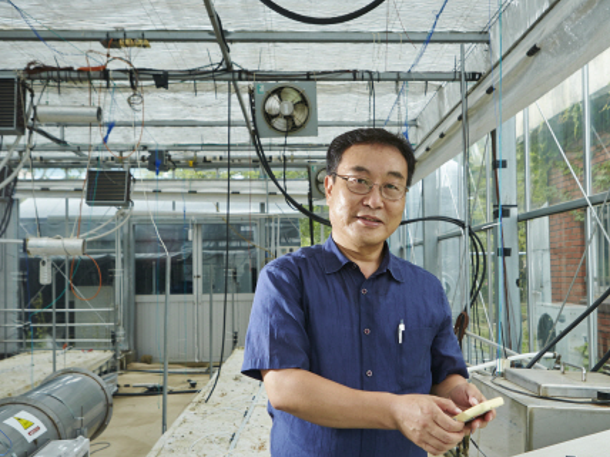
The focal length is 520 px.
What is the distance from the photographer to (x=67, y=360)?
254 inches

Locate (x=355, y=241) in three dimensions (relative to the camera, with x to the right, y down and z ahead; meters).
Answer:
(0.12, 0.03, 1.23)

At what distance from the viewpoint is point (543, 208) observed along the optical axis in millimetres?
3427

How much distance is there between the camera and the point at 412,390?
1.22m

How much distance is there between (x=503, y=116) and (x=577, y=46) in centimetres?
80

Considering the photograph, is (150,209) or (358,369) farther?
(150,209)

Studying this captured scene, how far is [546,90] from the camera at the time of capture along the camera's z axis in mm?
2431

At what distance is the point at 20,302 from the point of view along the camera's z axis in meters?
8.85

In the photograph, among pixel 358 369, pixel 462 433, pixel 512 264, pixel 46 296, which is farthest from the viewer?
pixel 46 296

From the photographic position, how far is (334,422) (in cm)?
97

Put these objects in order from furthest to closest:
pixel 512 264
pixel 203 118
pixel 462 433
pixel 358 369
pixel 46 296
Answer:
pixel 46 296
pixel 203 118
pixel 512 264
pixel 358 369
pixel 462 433

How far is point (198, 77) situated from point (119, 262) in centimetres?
508

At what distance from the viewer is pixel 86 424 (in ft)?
12.6

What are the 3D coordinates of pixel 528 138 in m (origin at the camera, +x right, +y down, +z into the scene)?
(1.67, -0.67, 3.82)

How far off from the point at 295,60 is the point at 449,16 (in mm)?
1173

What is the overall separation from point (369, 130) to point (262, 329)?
1.74 feet

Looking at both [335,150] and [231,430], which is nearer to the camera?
[335,150]

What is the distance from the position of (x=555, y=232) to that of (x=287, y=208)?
5.41m

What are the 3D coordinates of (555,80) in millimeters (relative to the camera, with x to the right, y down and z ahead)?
(1126, -664, 2309)

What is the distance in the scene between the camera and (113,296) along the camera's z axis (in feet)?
29.0

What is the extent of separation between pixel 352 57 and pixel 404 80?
1.28ft

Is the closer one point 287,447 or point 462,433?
point 462,433

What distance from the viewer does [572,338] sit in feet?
10.4
